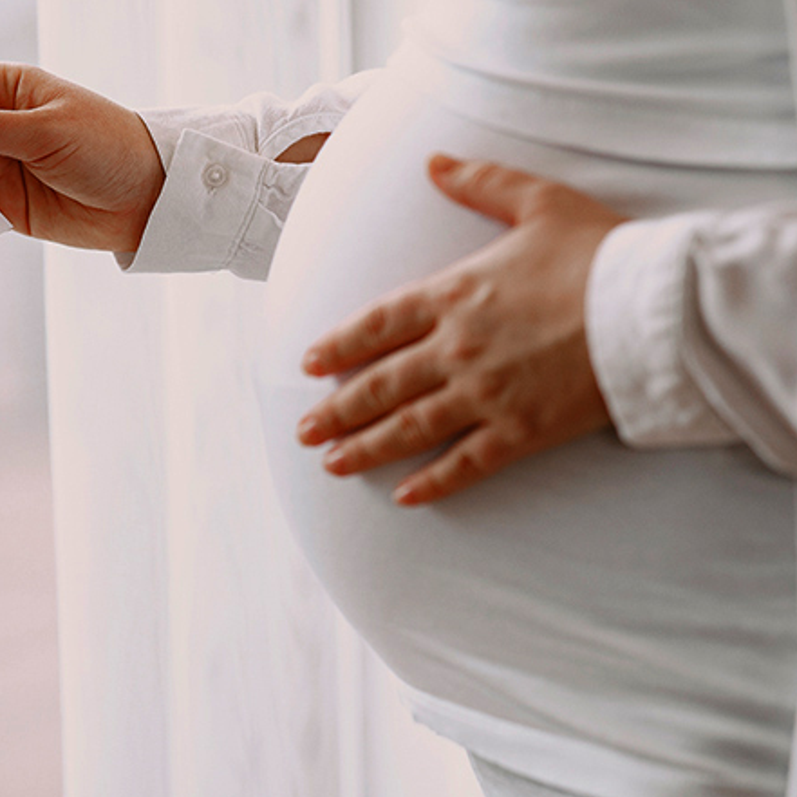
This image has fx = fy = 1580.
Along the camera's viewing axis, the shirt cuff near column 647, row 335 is 64.8 cm out.
